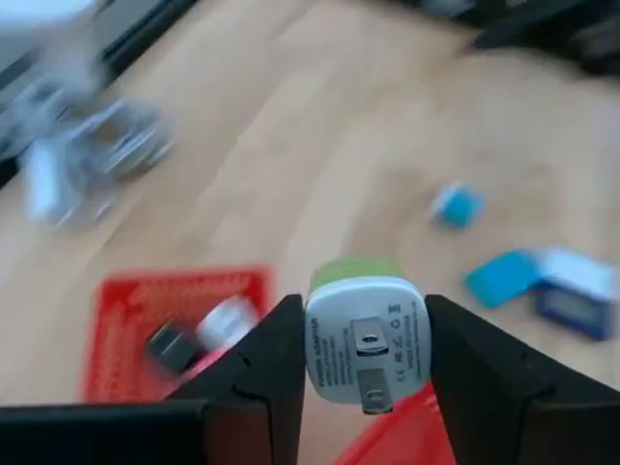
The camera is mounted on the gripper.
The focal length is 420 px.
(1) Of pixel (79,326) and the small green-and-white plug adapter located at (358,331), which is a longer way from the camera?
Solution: pixel (79,326)
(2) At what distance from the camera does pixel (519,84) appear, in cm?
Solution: 52.8 cm
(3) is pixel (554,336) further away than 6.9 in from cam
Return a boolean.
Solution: true
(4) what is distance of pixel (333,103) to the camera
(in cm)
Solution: 47.4 cm
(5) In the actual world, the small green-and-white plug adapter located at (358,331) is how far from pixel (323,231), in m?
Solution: 0.293 m
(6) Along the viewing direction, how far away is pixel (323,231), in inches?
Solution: 15.1 in
